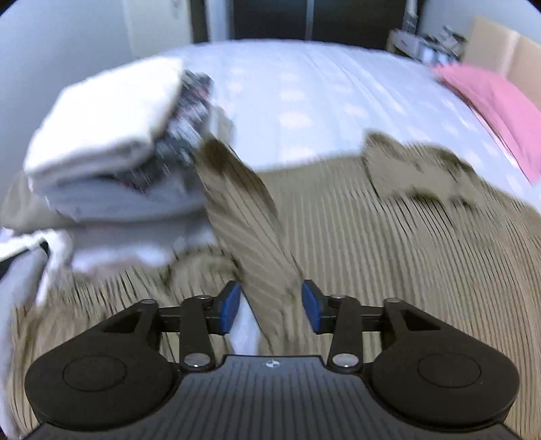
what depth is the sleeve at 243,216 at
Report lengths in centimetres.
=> ~28.2 centimeters
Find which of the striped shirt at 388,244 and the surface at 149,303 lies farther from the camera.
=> the striped shirt at 388,244
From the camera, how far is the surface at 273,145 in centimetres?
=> ~46.3 centimeters
